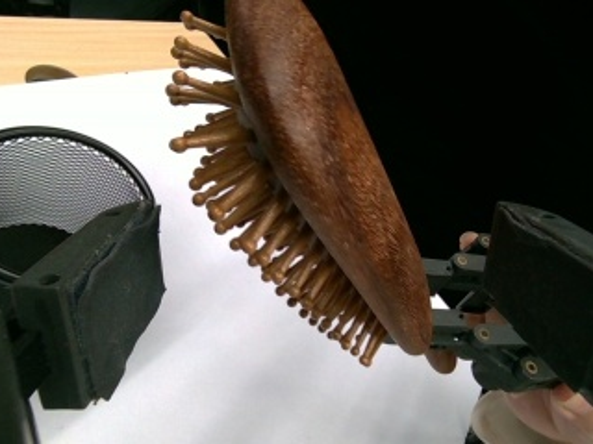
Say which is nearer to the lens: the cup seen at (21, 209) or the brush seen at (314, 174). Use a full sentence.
Between the cup seen at (21, 209) and the brush seen at (314, 174), the one that comes first in depth is the brush.
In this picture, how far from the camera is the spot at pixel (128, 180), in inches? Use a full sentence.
The camera's distance to the spot at pixel (128, 180) comes out to 8.8 in.
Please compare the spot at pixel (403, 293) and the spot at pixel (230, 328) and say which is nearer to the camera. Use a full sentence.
In the depth comparison of the spot at pixel (403, 293) and the spot at pixel (230, 328), the closer one is the spot at pixel (403, 293).
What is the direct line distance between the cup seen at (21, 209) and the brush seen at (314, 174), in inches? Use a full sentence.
Measured point to point, the cup seen at (21, 209) and the brush seen at (314, 174) are 9.2 in apart.
